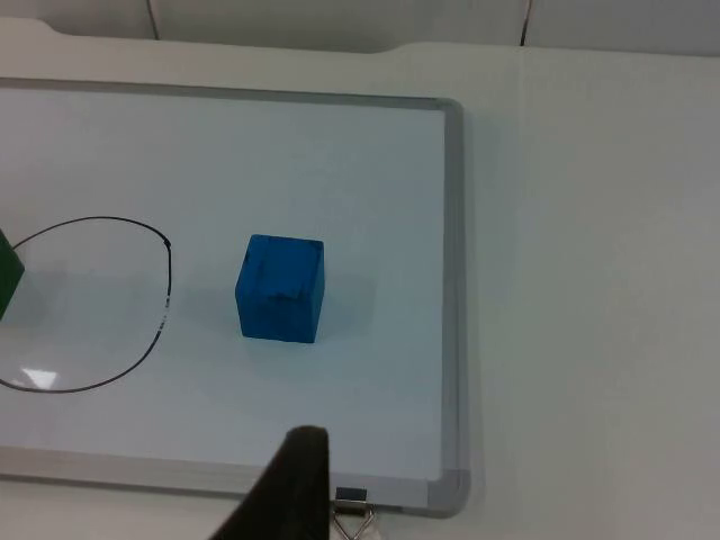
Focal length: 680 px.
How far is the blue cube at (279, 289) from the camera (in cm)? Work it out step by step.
Physical size ≈ 6.8 cm
Endpoints: (275, 339), (284, 237)
Size in the image = √((284 - 275)² + (339 - 237)²) = 102 px
Depth = focal length × physical size / size in the image = 680 × 6.8 / 102 = 45.3 cm
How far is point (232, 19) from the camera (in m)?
0.74
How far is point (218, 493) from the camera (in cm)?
39.4
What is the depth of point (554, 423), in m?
0.42
